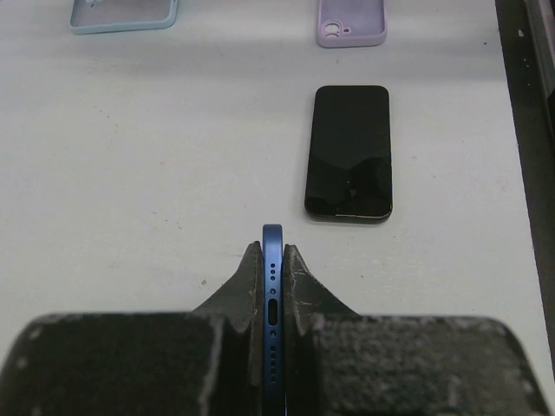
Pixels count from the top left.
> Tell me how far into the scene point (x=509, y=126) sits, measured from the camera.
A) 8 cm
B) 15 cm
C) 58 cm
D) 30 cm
D
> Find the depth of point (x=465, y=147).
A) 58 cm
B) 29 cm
B
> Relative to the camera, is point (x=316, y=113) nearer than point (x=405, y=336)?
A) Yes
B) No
B
